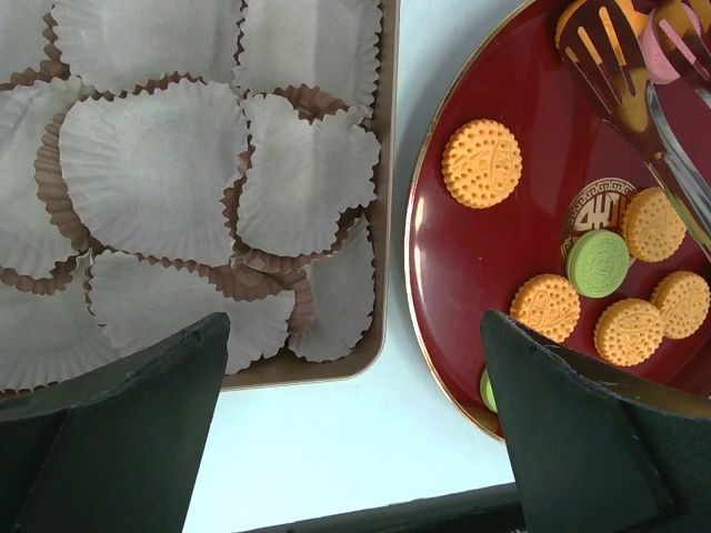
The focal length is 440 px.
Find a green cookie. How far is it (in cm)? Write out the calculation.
Pixel: (598, 260)
Edge pixels: (598, 230), (598, 297)
Size in the image = 297 − 230 = 67 px
Actual size ≈ 4.4 cm
Distance = focal length × actual size / size in the image = 440 × 4.4 / 67 = 28.9 cm
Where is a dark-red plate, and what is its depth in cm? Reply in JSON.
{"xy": [470, 258], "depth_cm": 26.1}
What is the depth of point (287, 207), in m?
0.225
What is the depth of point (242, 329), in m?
0.215
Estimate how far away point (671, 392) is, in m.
0.079
